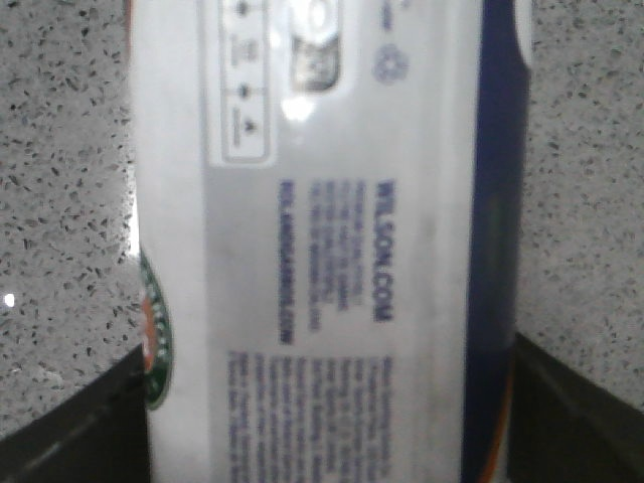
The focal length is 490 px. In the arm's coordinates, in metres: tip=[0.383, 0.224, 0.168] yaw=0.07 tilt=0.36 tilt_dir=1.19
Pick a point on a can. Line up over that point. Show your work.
Can: pixel (329, 145)
Going straight down, the gripper lands at: (331, 365)
Offset right in the picture ≈ -0.008 m
Offset up in the picture ≈ 0.045 m
Picture right, in the arm's axes = (cos(yaw), sin(yaw)) = (cos(0.07), sin(0.07)) = (0.998, 0.070)
Picture up, in the arm's axes = (-sin(yaw), cos(yaw)) = (-0.070, 0.998)
Move = offset right × picture right + offset up × picture up = -0.008 × (0.998, 0.070) + 0.045 × (-0.070, 0.998) = (-0.011, 0.044) m
New position = tip + move = (0.383, 0.224) + (-0.011, 0.044) = (0.372, 0.268) m
Distance to move = √((-0.011)² + 0.044²) = 0.045 m
Lined up to begin with (within 0.02 m)? 0.045 ≥ 0.02, so no
